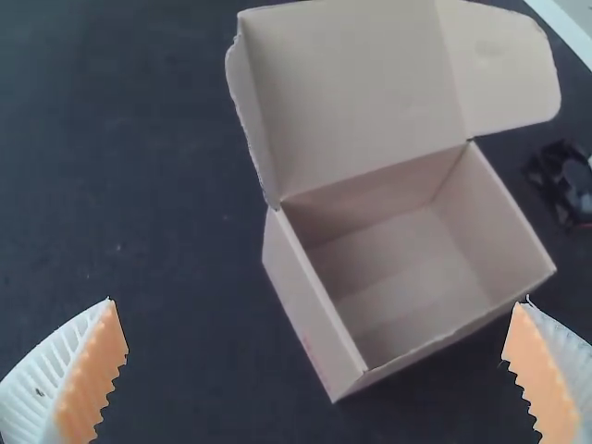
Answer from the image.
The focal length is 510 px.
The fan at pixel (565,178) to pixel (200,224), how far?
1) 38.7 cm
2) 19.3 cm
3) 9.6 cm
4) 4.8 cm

1

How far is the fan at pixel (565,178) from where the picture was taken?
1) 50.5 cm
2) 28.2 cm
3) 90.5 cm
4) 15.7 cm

1

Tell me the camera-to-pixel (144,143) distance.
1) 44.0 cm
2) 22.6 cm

1

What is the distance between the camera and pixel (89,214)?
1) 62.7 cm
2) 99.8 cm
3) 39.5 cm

3

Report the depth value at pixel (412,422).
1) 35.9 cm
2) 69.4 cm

1

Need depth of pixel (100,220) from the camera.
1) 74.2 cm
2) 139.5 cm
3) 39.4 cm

3

